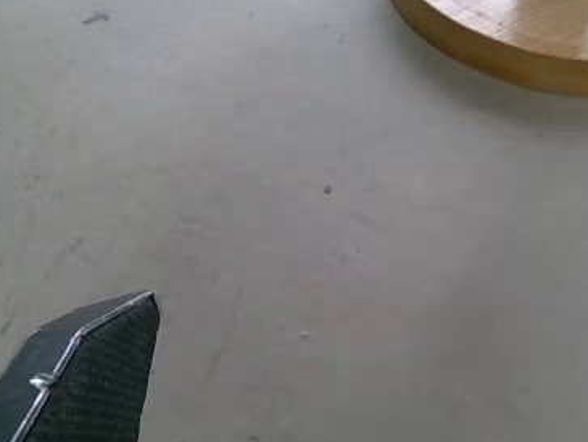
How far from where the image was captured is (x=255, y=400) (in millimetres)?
135

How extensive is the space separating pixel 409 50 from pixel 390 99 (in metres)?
0.024

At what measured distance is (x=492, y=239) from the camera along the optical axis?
157 millimetres

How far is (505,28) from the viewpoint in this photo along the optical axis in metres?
0.192

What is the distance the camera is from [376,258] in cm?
15.6

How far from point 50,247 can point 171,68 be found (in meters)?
0.071

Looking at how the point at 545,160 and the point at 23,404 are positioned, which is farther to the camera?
the point at 545,160

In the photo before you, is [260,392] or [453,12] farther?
[453,12]

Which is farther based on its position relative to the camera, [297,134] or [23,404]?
[297,134]

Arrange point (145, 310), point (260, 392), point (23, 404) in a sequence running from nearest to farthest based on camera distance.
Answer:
point (23, 404), point (145, 310), point (260, 392)

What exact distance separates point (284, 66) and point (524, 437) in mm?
129

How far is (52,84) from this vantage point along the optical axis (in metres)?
0.200

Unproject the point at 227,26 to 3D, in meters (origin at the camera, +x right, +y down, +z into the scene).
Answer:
(-0.022, -0.064, 0.214)

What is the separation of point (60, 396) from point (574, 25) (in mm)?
184

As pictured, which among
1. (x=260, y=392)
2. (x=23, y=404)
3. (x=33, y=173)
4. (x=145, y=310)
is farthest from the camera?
(x=33, y=173)

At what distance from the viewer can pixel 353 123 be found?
0.184m

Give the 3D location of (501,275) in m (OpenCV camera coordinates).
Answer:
(0.050, 0.013, 0.150)

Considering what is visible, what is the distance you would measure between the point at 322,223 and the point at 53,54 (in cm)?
11.1

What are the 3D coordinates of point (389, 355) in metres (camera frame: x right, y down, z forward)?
(0.021, 0.030, 0.140)

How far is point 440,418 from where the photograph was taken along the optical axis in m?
0.129

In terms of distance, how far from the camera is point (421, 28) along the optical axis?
0.677ft

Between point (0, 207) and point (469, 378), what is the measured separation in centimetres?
12.7

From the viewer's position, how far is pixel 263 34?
0.689 ft
